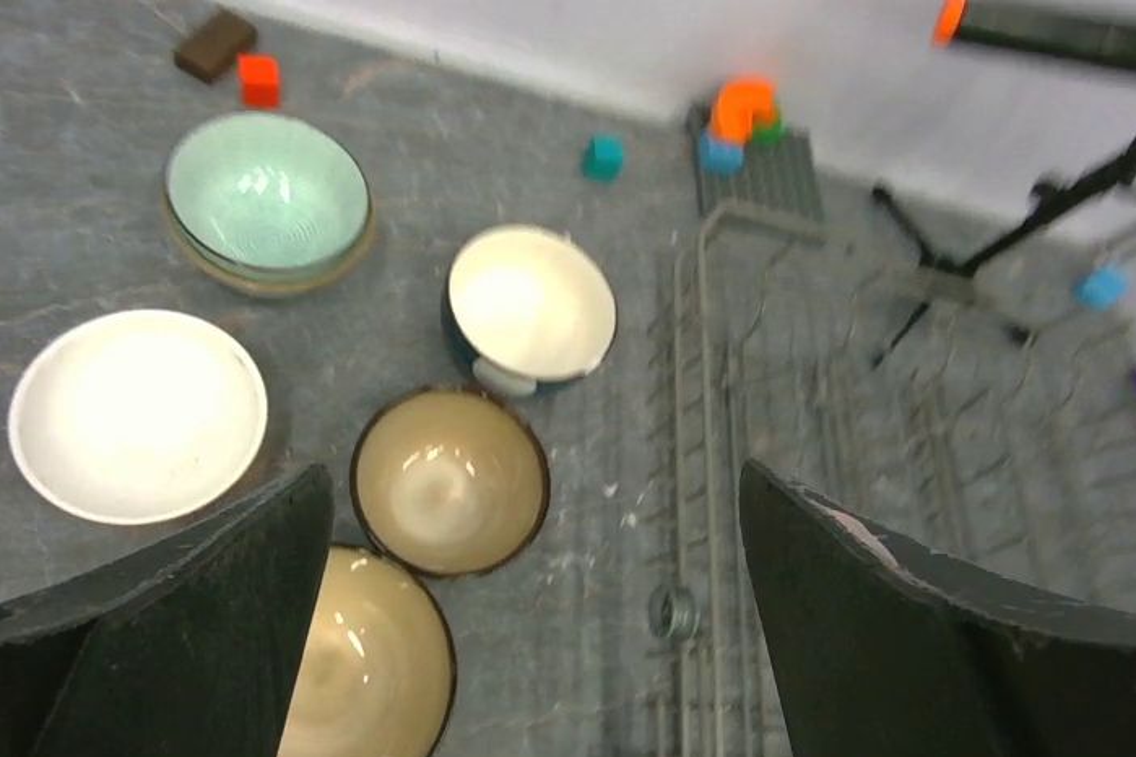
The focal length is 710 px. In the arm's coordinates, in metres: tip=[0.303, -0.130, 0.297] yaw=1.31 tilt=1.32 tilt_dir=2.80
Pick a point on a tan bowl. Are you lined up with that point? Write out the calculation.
Tan bowl: at (447, 467)
Going straight down, the gripper lands at: (401, 617)
Error right in the picture ≈ 0.025 m
Error up in the picture ≈ 0.093 m
Picture right, in the arm's axes = (cos(yaw), sin(yaw)) = (cos(1.31), sin(1.31)) = (0.258, 0.966)
Picture up, in the arm's axes = (-sin(yaw), cos(yaw)) = (-0.966, 0.258)
Move = error right × picture right + error up × picture up = 0.025 × (0.258, 0.966) + 0.093 × (-0.966, 0.258) = (-0.083, 0.048) m
New position = tip + move = (0.303, -0.130) + (-0.083, 0.048) = (0.220, -0.082) m
Distance to move = √((-0.083)² + 0.048²) = 0.096 m
Lined up (within 0.02 m)? 0.096 ≥ 0.02, so no
